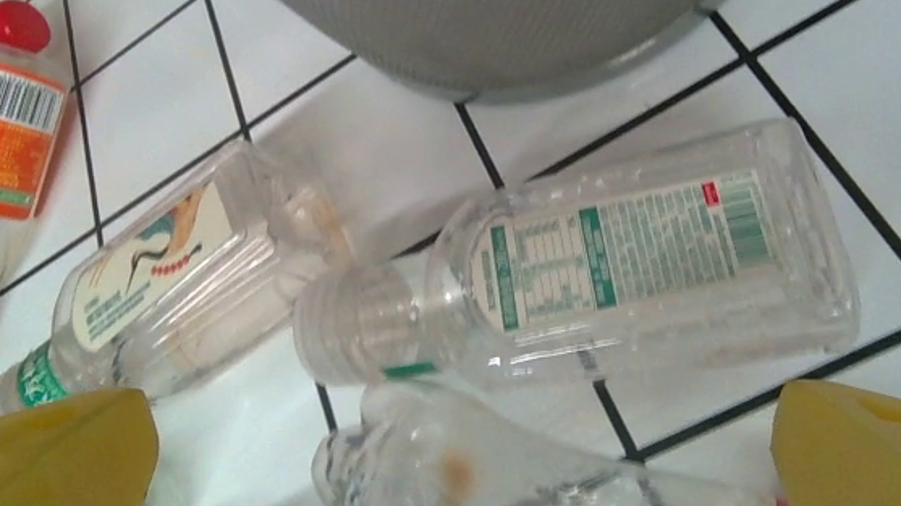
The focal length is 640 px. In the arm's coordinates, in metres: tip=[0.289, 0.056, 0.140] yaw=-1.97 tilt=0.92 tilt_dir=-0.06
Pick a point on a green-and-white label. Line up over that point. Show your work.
Green-and-white label: at (554, 265)
Spot straight below the gripper: (627, 427)
Error right in the picture: about -0.004 m
Error up in the picture: about 0.040 m
Picture right, in the arm's axes = (cos(yaw), sin(yaw)) = (cos(-1.97), sin(-1.97)) = (-0.389, -0.921)
Picture up, in the arm's axes = (-sin(yaw), cos(yaw)) = (0.921, -0.389)
Move = error right * picture right + error up * picture up = -0.004 * (-0.389, -0.921) + 0.040 * (0.921, -0.389) = (0.038, -0.012) m
New position = tip + move = (0.289, 0.056) + (0.038, -0.012) = (0.327, 0.044) m
Distance to move = sqrt(0.038^2 + (-0.012)^2) = 0.040 m
Lined up before moving (within 0.02 m)? 0.040 >= 0.02, so no
